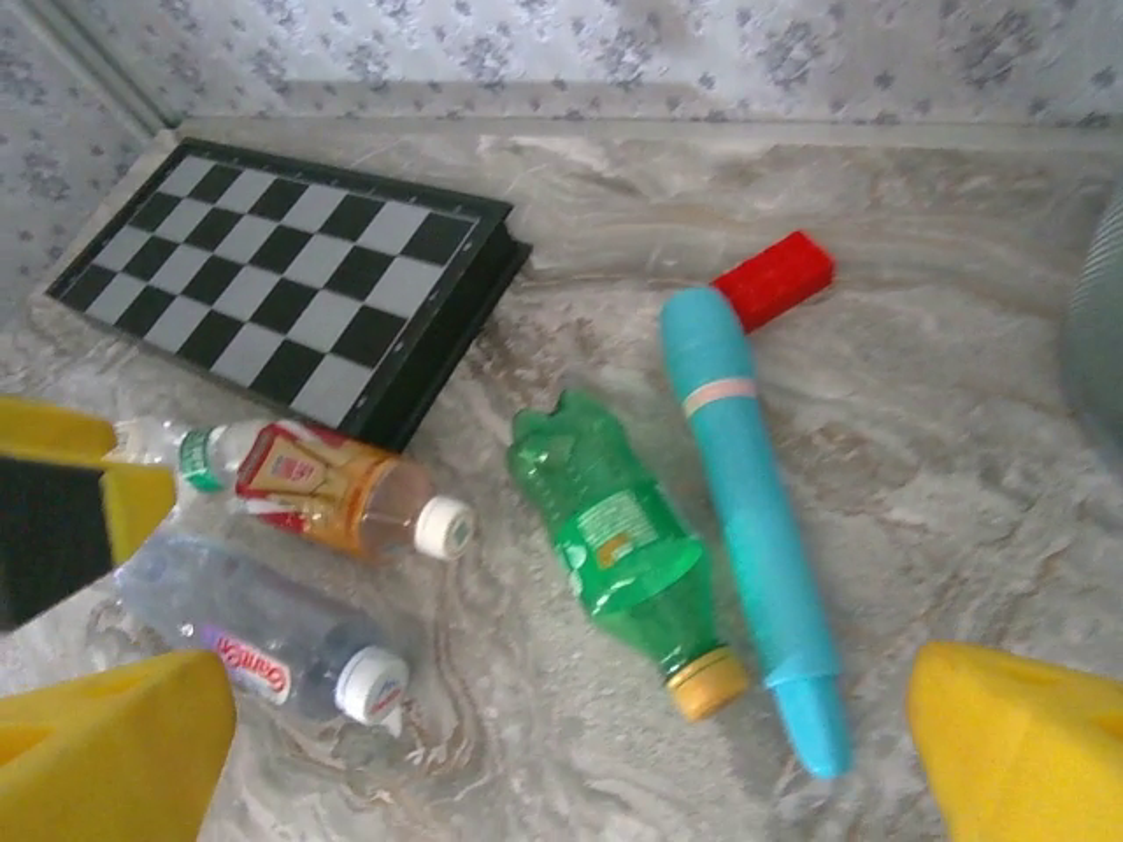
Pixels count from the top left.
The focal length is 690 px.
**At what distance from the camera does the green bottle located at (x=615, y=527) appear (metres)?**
0.29 m from the camera.

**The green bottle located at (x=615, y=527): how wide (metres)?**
Probably around 0.06 m.

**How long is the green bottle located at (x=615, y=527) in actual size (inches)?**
About 6 in, I think.

